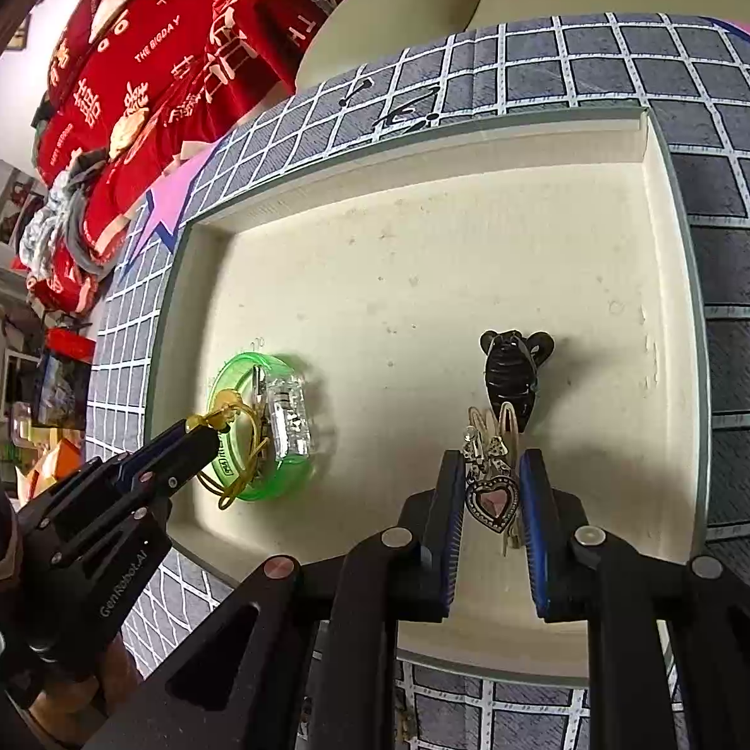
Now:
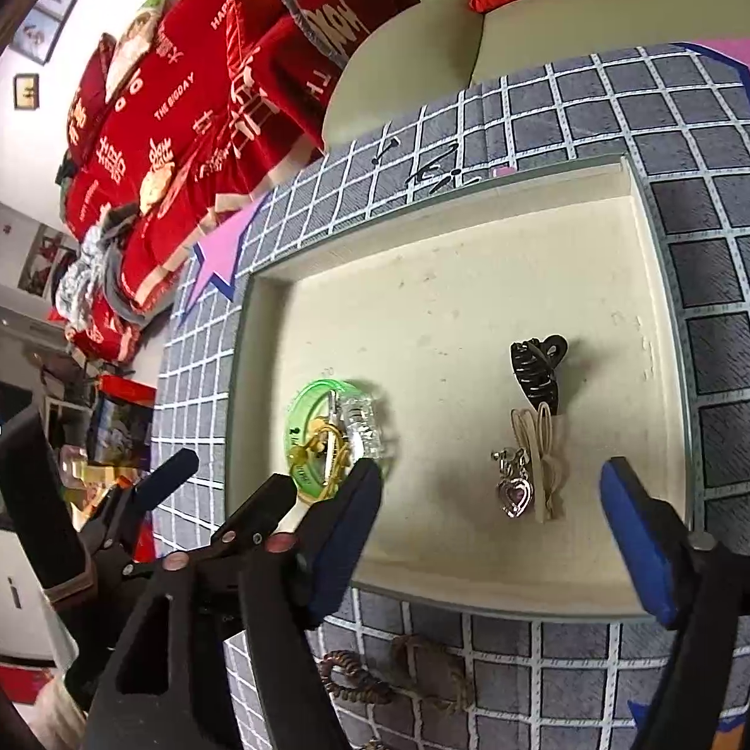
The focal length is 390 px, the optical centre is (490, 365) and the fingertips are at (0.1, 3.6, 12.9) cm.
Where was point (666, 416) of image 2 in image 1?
[668, 436]
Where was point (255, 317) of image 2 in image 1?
[188, 272]
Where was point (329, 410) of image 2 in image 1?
[253, 390]
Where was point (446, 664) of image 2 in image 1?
[389, 694]
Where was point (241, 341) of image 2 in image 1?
[169, 299]
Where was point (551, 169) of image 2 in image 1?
[551, 116]
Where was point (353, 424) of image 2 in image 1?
[278, 411]
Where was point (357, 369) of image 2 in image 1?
[292, 342]
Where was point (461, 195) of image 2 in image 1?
[436, 137]
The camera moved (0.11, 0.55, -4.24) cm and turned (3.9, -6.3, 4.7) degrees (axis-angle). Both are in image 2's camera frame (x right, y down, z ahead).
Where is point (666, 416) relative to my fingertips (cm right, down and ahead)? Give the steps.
Match in image 1: (668, 436)
Lens distortion: large, but it has little effect on this depth
Without the rotation = (668, 436) rotated by (-3.9, 6.3, -4.7) degrees = (733, 451)
Parallax in x = 733 − 666 = 67 px
Pixels from centre = 733 − 490 = 243 px
Depth = (focal length × move right − pixels from centre × move ahead) / parallax = (390 × 0.11 − 243 × (-4.24)) / 67 = (42.9 − (-1030.32)) / 67 = 1073.22 / 67 = 16.0 cm
Right of the camera ≈ 7.9 cm
Down from the camera ≈ 2.2 cm
Offset = (right, down, depth) − fingertips = (7.9, 2.2, 16.0) − (0.1, 3.6, 12.9) = (7.8, -1.4, 3.1) cm
Between the fingers? no
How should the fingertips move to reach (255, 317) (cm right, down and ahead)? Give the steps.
Match in image 1: (188, 272)
Lens distortion: too large to triangulate
Depth by eye ≈ 26.8 cm
Right of the camera ≈ -18.7 cm
Down from the camera ≈ -3.8 cm
Offset = (right, down, depth) − fingertips = (-18.7, -3.8, 26.8) − (0.1, 3.6, 12.9) = (-18.8, -7.4, 13.9) cm
Between the fingers? no
